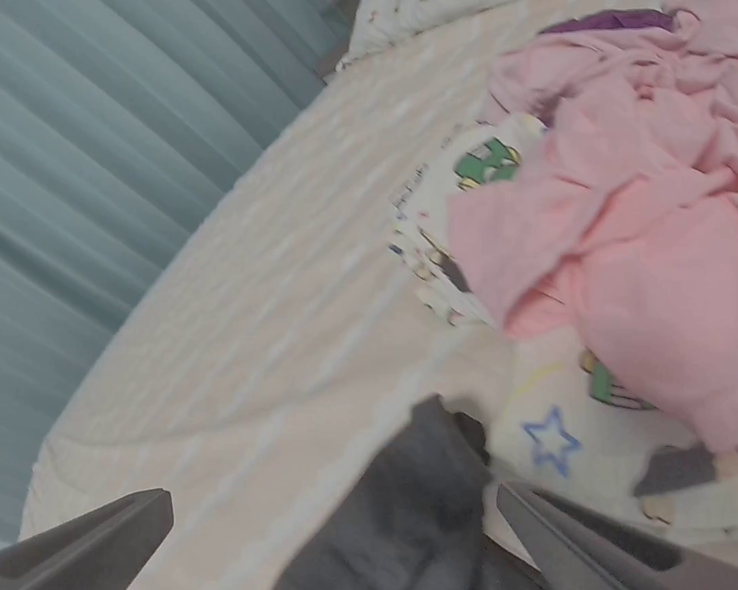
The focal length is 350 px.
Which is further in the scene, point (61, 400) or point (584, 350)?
point (61, 400)

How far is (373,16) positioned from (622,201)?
94.3 centimetres

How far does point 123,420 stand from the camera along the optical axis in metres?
0.48

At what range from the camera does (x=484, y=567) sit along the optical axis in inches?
4.99

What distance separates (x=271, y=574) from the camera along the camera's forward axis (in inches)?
7.29

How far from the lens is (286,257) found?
437 millimetres

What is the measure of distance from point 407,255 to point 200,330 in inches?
14.34

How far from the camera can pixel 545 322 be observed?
0.491 ft

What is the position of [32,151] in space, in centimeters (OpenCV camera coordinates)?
(-109.3, -50.2, 81.8)

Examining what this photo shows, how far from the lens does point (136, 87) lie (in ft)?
3.08

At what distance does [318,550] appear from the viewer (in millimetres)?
140

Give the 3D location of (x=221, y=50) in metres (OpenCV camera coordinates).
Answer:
(-0.495, -0.877, 1.048)

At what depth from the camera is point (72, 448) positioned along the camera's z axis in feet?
1.95

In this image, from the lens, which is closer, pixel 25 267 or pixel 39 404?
pixel 25 267

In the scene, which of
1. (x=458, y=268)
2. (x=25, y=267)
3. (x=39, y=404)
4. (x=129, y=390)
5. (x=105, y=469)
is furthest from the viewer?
(x=39, y=404)

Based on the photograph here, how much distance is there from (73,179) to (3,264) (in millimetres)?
413

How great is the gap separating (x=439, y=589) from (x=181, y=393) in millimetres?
392

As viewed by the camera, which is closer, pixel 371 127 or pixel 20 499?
pixel 371 127

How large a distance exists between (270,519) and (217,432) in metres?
0.12

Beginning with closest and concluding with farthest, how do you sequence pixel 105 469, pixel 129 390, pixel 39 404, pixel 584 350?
pixel 584 350, pixel 105 469, pixel 129 390, pixel 39 404

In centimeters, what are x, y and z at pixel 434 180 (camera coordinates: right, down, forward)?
(4.4, -7.5, 23.1)

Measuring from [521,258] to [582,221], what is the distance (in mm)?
31

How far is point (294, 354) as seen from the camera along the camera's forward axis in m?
0.31
